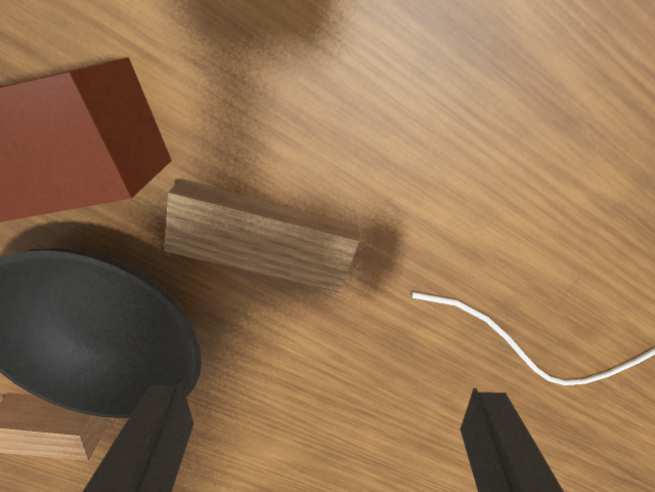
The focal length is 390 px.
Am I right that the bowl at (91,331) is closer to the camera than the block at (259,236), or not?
no

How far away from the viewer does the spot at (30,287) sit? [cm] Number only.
19.2

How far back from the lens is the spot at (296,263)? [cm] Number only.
17.4

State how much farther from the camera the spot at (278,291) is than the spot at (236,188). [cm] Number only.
2.9

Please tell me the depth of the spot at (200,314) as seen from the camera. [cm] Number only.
21.0

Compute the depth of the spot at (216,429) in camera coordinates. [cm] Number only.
26.4

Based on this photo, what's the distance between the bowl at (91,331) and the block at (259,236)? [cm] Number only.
12.0

